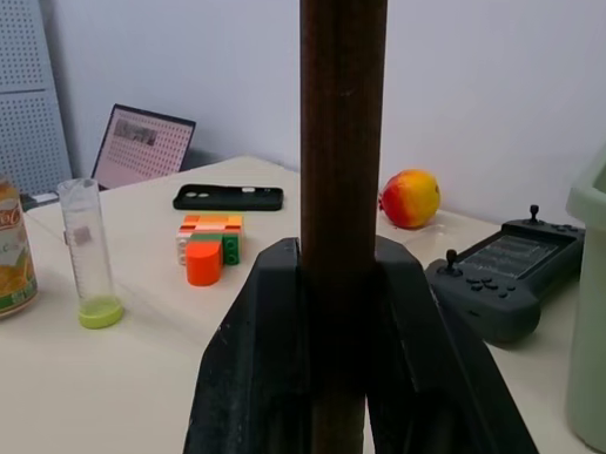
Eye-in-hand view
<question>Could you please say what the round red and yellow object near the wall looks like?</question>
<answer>A piece of fruit, possibly artificial.</answer>
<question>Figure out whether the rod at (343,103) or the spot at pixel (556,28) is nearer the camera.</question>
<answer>rod at (343,103)</answer>
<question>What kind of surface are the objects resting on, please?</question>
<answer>A pale, light-coloured tabletop.</answer>
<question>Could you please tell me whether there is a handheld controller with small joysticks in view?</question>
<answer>Yes, there is a dark controller with small joysticks on the right.</answer>
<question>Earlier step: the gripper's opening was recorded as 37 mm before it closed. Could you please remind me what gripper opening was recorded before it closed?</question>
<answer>37 mm.</answer>
